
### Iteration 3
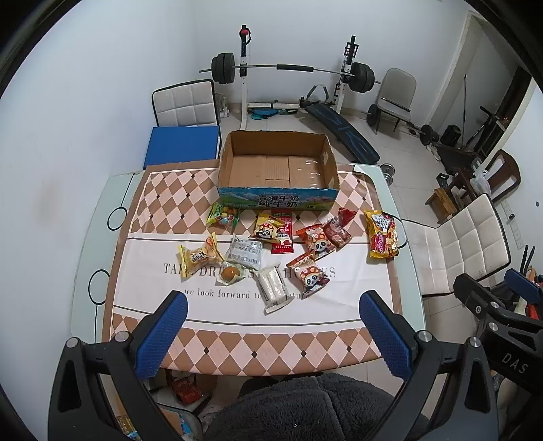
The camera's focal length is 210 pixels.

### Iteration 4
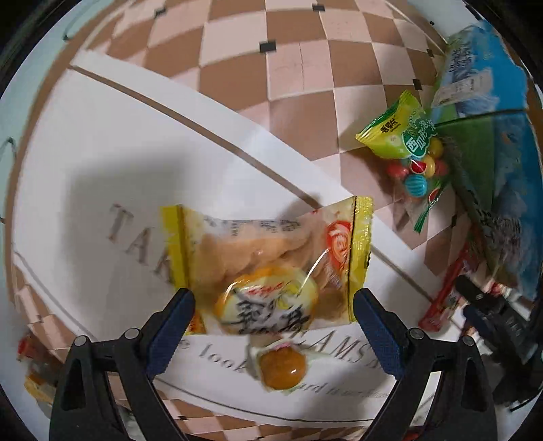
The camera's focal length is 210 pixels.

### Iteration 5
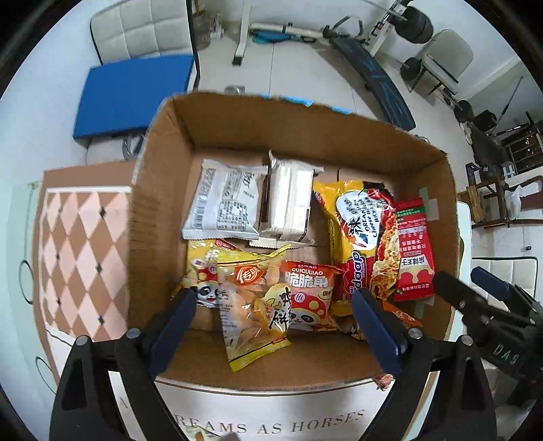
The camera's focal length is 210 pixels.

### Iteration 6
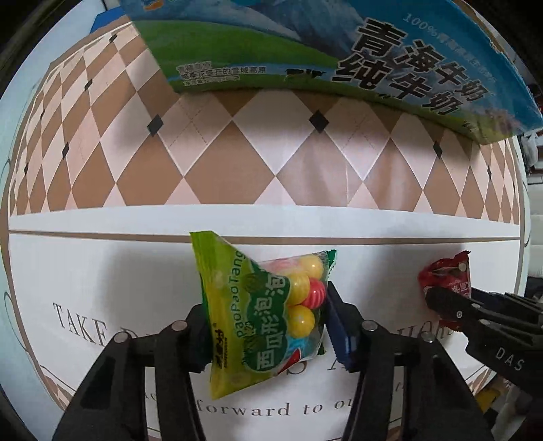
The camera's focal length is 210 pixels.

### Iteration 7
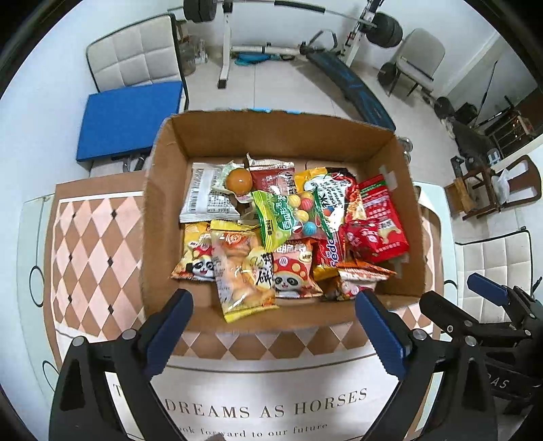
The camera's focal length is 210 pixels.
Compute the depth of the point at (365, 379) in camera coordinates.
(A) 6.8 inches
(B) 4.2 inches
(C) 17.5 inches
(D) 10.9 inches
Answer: (D)
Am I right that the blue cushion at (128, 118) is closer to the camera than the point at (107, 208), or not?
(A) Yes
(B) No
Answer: (B)
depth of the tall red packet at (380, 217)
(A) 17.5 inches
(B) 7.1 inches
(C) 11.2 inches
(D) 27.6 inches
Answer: (C)
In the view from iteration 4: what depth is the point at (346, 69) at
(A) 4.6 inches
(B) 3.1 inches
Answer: (A)
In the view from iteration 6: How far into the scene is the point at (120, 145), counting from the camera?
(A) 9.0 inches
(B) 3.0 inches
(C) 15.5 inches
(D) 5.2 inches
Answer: (D)
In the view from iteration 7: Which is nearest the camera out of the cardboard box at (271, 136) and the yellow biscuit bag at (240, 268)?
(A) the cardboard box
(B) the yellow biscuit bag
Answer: (B)
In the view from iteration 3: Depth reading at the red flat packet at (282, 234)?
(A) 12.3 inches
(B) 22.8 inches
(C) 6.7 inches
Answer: (B)
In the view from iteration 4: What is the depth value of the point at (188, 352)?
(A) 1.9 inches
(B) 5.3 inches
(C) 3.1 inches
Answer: (B)
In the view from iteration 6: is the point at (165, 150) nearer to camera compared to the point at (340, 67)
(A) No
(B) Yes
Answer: (A)
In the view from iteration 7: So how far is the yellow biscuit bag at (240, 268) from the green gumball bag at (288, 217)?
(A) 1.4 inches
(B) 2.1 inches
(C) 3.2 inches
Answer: (C)
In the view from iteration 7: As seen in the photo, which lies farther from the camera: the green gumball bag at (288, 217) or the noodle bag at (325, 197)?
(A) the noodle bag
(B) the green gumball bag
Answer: (A)
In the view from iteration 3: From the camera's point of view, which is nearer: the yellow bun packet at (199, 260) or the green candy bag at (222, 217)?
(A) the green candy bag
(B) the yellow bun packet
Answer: (B)
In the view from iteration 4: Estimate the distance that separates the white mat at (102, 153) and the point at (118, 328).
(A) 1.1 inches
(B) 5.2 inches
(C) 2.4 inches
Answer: (B)
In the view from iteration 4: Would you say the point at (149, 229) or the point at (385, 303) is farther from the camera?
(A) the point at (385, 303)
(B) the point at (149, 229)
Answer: (A)
